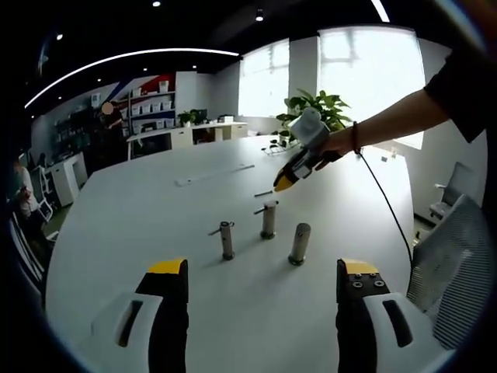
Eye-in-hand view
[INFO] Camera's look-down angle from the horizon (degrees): 25
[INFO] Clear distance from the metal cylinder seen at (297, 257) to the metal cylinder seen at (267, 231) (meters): 0.054
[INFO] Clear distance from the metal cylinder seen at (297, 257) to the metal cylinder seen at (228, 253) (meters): 0.079
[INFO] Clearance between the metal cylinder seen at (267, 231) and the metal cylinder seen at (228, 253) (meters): 0.063
